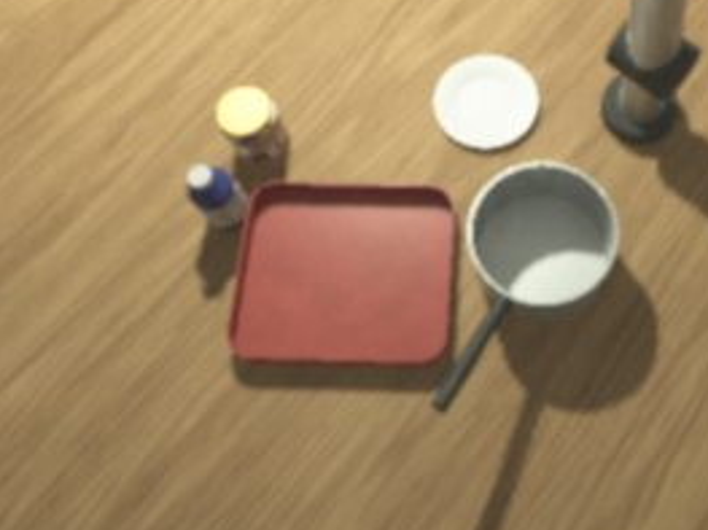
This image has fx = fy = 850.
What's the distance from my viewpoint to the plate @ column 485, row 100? From the lens, the plate @ column 485, row 100 is about 1.31 meters away.
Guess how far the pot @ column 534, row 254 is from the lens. From the viewpoint of this photo, the pot @ column 534, row 254 is 1.22 meters away.
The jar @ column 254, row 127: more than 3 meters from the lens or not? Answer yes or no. No
